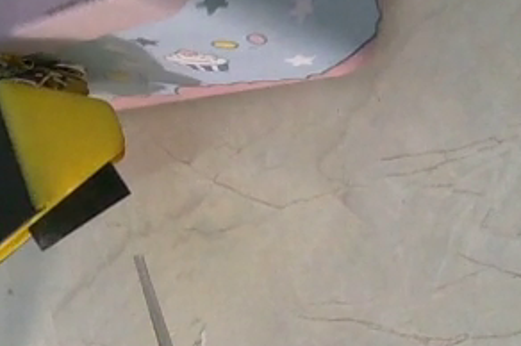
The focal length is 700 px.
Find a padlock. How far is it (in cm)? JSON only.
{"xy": [84, 207], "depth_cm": 20.4}
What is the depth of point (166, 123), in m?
0.247
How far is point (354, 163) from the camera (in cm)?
18.5
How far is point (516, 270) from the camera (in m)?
0.149
